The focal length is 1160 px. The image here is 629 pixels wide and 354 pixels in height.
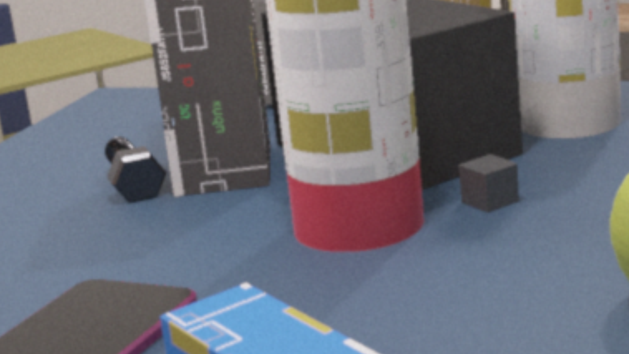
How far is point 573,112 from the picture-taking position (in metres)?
0.789

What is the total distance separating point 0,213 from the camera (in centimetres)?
77.6

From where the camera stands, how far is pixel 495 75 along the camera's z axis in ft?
2.436

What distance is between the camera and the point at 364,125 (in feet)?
2.057

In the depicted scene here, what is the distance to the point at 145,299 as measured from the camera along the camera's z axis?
0.602 meters

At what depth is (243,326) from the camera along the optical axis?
493 millimetres

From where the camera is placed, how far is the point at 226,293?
52.7 centimetres
